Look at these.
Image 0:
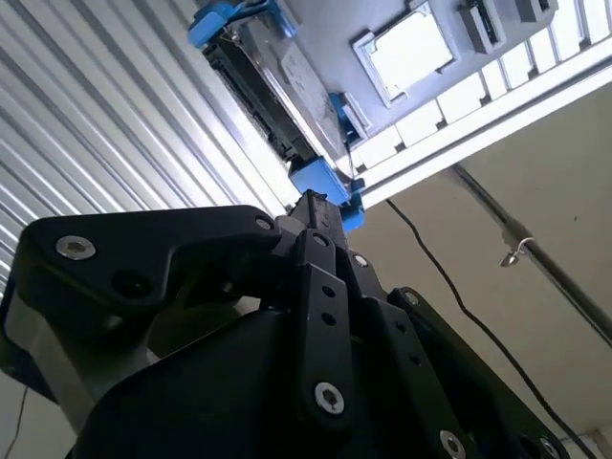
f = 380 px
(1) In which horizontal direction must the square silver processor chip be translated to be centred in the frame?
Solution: left
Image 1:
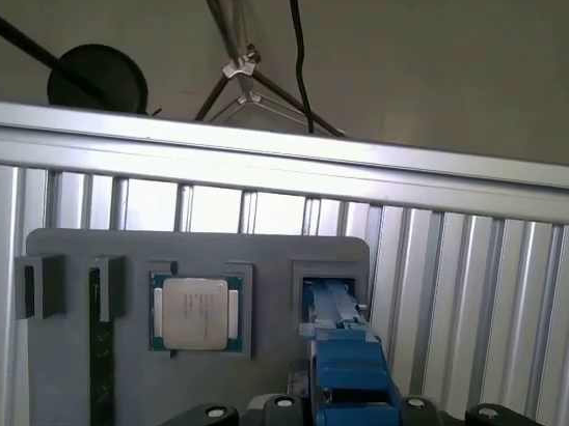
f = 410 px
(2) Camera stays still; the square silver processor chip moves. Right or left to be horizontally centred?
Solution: right
